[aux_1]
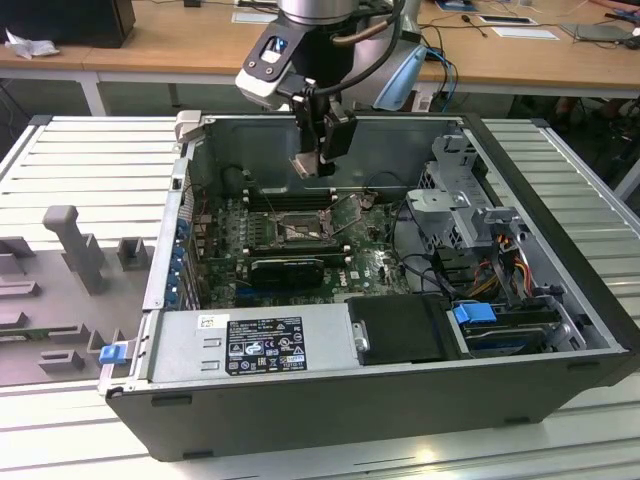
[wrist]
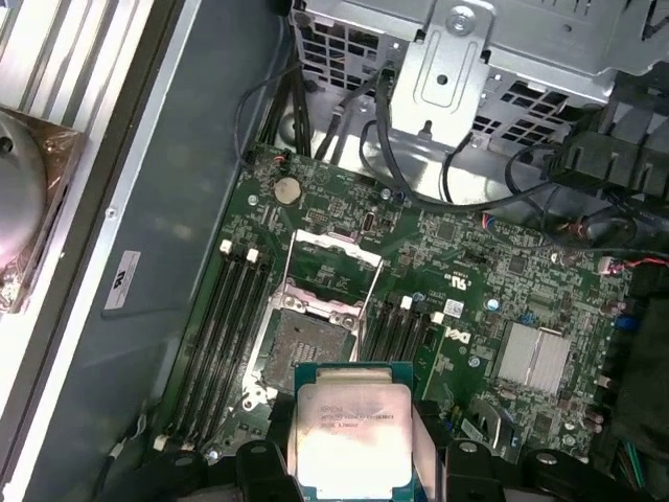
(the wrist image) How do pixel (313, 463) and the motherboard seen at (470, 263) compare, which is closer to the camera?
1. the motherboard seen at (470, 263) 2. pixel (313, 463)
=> 2.
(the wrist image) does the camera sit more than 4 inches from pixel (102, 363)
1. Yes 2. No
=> 1.
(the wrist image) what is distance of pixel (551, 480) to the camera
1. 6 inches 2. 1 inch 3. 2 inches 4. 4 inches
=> 4.
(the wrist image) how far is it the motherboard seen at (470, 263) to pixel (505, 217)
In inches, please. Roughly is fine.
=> 2 inches
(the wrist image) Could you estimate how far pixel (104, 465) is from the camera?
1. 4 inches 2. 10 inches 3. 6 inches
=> 2.
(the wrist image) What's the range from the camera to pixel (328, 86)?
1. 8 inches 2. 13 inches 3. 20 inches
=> 2.
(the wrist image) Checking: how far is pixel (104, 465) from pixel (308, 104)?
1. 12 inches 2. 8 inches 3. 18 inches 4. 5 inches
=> 1.
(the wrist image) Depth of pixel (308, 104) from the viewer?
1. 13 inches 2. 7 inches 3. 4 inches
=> 1.
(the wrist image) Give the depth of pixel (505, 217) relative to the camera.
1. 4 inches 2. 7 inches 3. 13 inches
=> 3.
